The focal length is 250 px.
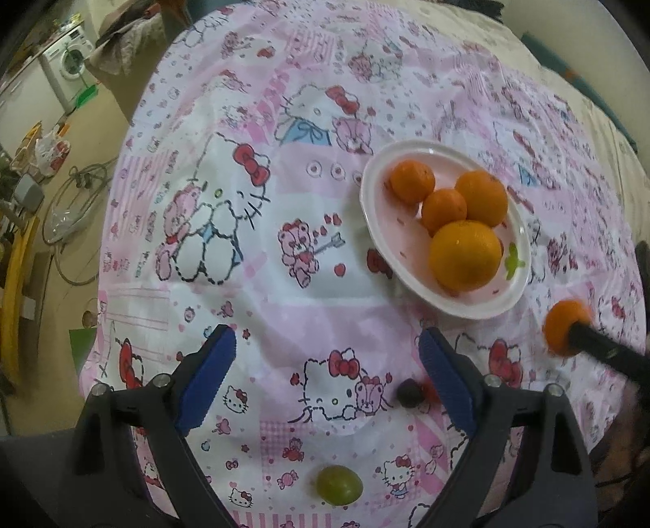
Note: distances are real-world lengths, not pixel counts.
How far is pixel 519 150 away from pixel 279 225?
0.39 metres

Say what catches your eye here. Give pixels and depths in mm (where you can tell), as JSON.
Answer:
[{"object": "dark grape", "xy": [408, 393], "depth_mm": 160}, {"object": "green grape", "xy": [339, 485]}, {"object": "pink Hello Kitty cloth", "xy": [244, 203], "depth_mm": 183}, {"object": "washing machine", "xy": [69, 65]}, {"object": "held orange", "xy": [567, 327]}]

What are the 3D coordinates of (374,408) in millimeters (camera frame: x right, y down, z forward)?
(35, 108, 157)

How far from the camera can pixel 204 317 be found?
0.515 feet

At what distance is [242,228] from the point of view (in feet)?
0.57

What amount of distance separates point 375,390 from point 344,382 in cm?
2.5

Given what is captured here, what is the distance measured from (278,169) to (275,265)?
92 millimetres

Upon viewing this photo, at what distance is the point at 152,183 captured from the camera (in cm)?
20.5

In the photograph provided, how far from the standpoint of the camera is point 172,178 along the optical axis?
0.20m

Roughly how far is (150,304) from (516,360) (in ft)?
1.07

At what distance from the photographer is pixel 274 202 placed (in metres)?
0.20

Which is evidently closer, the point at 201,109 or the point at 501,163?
the point at 201,109

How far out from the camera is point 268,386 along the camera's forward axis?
14.8cm

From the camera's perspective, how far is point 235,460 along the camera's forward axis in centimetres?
12.2

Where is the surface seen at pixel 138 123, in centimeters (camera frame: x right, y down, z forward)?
(-22.6, -16.5, 20.3)

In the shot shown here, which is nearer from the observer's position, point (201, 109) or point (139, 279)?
point (139, 279)

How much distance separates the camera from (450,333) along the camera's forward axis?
7.46 inches
